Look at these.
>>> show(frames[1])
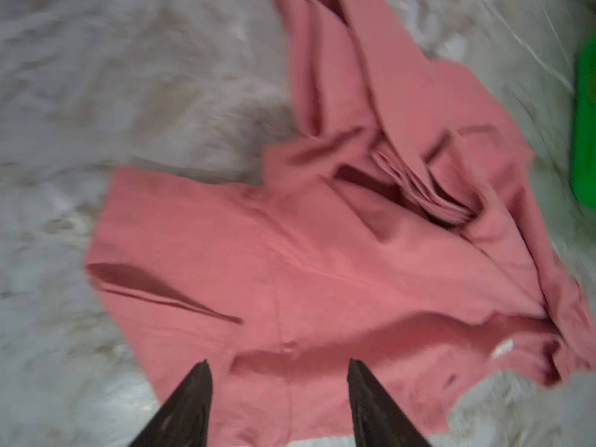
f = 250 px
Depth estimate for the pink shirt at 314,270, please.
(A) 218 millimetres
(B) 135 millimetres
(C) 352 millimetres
(A)
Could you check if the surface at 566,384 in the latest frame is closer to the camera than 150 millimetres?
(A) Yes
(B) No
(B)
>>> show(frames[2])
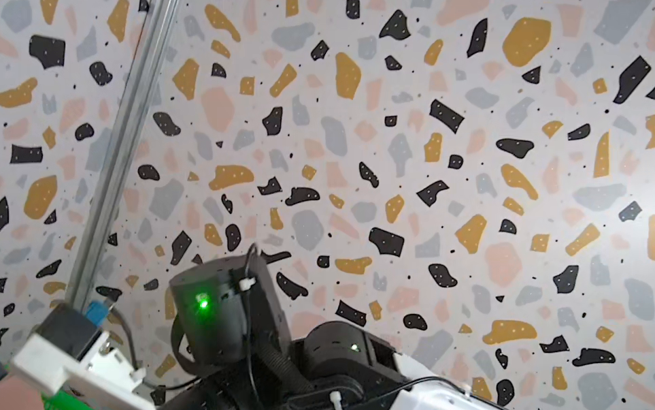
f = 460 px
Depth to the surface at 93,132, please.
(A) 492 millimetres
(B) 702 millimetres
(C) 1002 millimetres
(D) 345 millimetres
(B)
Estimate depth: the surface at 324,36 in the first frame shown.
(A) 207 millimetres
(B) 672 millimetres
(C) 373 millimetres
(A)
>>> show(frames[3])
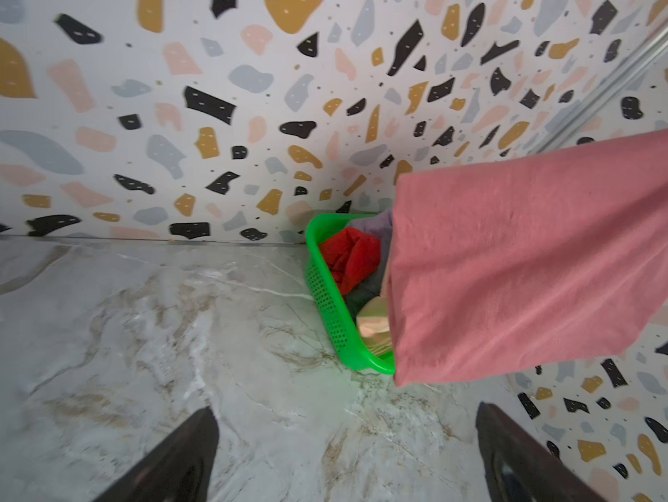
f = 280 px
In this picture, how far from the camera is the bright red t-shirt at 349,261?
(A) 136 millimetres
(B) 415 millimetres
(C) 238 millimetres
(B)
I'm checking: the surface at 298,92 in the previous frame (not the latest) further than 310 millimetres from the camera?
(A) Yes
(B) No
(A)
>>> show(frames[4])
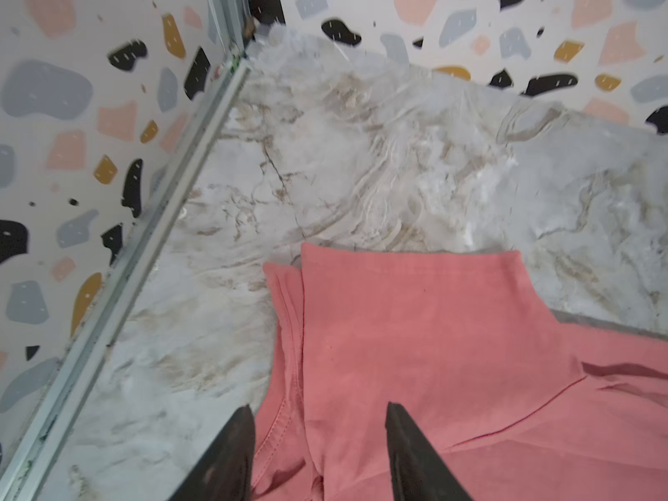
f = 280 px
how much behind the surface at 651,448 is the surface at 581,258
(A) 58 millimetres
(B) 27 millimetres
(A)
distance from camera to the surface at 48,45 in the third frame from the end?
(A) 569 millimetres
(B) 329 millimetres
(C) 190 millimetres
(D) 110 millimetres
(A)
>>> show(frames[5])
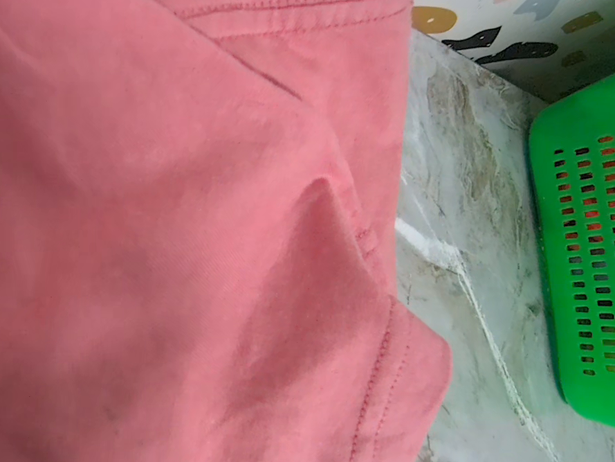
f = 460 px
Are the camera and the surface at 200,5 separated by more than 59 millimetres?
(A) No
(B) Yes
(B)
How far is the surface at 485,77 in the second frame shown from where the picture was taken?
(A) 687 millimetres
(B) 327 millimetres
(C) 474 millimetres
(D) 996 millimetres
(A)
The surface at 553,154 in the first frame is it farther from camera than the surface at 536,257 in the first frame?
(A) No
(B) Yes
(B)
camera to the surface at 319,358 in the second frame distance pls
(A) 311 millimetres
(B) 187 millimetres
(A)
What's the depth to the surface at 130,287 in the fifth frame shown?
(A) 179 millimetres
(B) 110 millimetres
(B)
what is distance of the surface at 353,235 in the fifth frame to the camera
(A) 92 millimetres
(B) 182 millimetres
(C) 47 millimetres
(B)
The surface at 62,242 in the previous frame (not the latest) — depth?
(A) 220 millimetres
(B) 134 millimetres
(A)
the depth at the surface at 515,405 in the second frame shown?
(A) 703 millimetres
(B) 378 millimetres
(A)
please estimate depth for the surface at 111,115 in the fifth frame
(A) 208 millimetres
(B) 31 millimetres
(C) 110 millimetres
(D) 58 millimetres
(C)
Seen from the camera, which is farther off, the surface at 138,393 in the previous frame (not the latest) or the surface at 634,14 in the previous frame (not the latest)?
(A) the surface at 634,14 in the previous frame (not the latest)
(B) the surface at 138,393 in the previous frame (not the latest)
(A)
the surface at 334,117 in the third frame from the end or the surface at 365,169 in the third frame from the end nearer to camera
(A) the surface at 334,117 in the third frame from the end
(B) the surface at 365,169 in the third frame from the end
(A)
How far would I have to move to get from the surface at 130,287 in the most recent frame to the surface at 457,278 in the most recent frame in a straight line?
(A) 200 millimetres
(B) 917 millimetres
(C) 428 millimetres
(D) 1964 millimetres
(A)
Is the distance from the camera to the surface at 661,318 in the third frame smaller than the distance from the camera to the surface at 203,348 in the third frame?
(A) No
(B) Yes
(A)
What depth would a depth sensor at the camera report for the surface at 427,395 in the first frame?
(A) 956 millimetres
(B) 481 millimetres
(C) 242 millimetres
(C)
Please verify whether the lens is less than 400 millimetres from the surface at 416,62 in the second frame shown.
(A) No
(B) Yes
(A)
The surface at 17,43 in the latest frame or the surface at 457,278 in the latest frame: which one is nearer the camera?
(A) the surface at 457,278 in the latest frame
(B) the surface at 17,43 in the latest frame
(B)
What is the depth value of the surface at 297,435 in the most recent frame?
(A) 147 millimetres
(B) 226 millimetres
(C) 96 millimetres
(A)
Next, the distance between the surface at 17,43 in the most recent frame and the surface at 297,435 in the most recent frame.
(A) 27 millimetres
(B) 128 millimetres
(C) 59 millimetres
(B)
